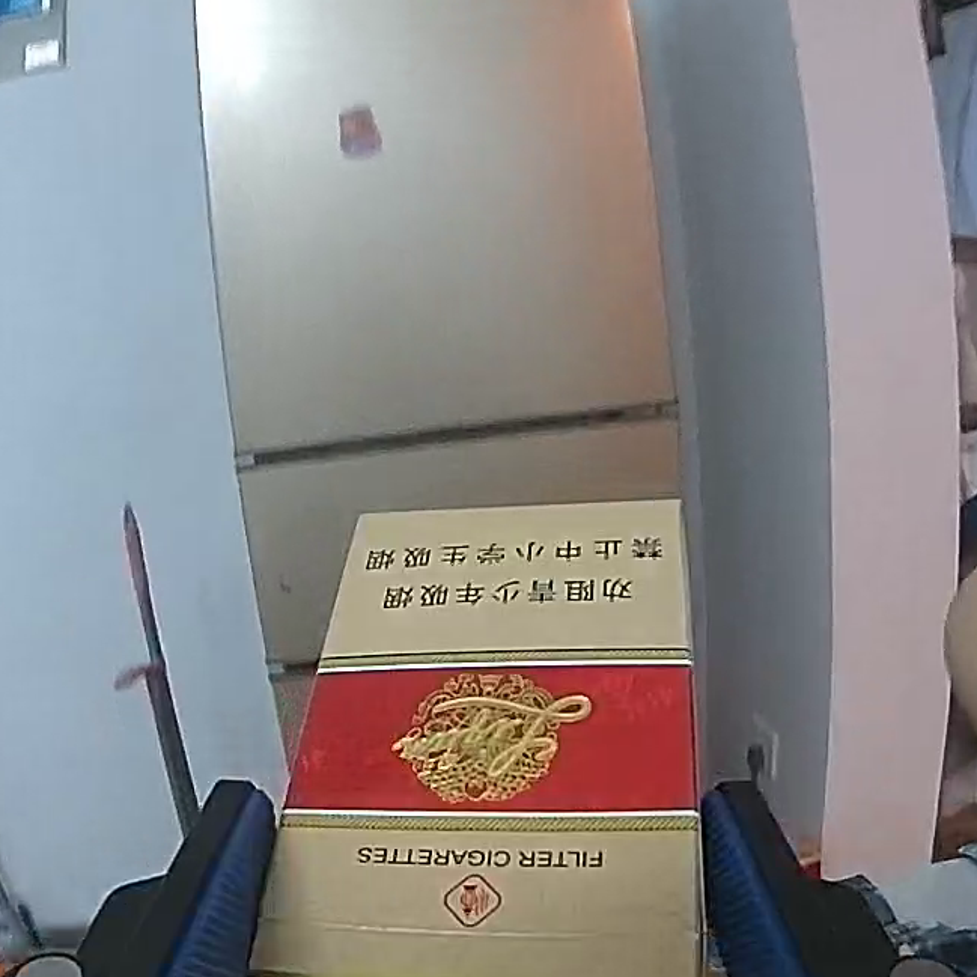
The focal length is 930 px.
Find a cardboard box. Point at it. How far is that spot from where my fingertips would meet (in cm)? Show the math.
Where the fingertips would meet: at (484, 799), depth: about 13.1 cm
Cardboard box: at (490, 849), depth: about 11.1 cm
Ahead = object depth - fingertip depth = 11.1 - 13.1 = -2.0 cm
Right of the fingertips: about 0.1 cm
Down from the fingertips: about 0.2 cm
Straight-line distance = sqrt(ahead^2 + right^2 + down^2) = sqrt((-2.0)^2 + 0.1^2 + 0.2^2) = 2.0 cm
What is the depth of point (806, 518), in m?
1.329
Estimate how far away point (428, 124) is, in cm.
97.3
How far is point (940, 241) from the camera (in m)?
1.193
